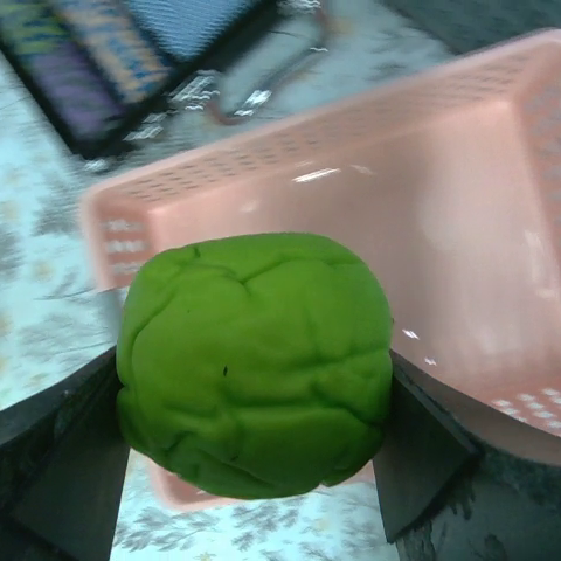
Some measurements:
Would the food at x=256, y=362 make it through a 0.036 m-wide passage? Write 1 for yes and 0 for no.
0
